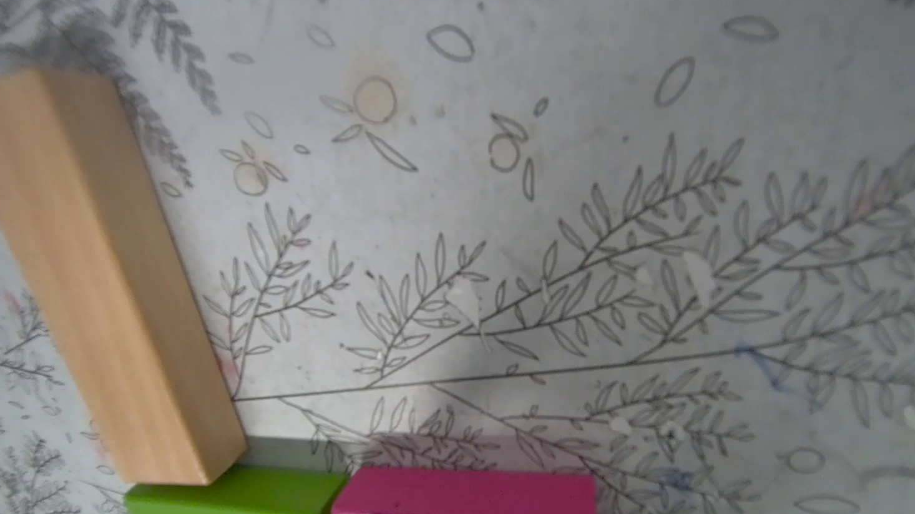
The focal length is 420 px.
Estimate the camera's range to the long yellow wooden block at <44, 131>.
3.2 in

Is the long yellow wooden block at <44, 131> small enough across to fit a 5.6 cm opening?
yes

